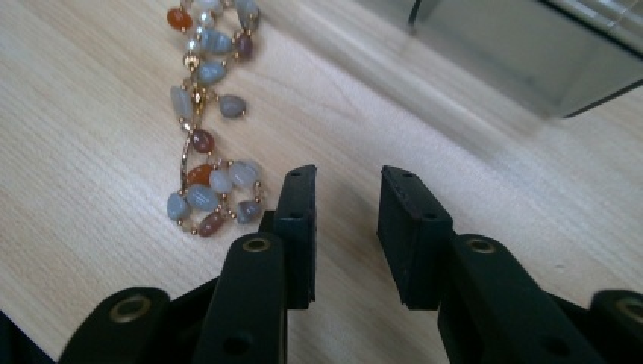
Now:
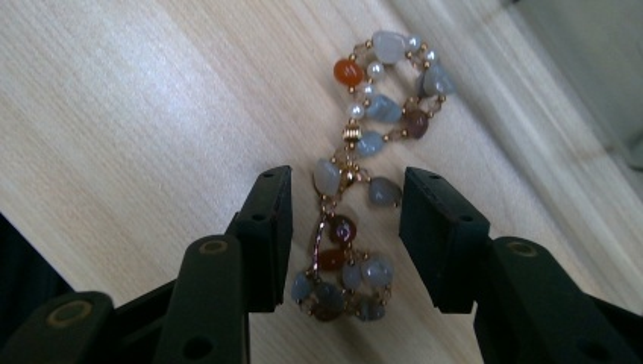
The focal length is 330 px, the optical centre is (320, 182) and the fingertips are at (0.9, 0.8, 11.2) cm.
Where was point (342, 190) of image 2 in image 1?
[198, 113]
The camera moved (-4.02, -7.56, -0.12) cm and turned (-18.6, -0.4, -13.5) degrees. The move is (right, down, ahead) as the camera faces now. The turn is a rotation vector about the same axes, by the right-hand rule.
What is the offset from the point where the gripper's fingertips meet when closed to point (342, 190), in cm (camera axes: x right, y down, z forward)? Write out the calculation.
In image 1: (198, 113)
Lens distortion: small
Without the rotation = (198, 113) rotated by (18.6, 0.4, 13.5) degrees = (219, -43)
Disparity in y = -43 − 190 = -233 px
Pixels from centre = -43 − 182 = -225 px
Depth = (focal length × move down − pixels from centre × move ahead) / disparity = (330 × (-7.56) − (-225) × (-0.12)) / (-233) = (-2494.8 − 27) / (-233) = -2521.8 / (-233) = 10.8 cm
Right of the camera = (x − centre x) × depth / focal length = (342 − 320) × 10.8 / 330 = 0.7 cm
Down from the camera = (y − centre y) × depth / focal length = (190 − 182) × 10.8 / 330 = 0.3 cm
From the fingertips = (right, down, depth) − fingertips = (0.7, 0.3, 10.8) − (0.9, 0.8, 11.2) = (-0.2, -0.5, -0.4) cm
Would closing now pinch that exact spot? yes
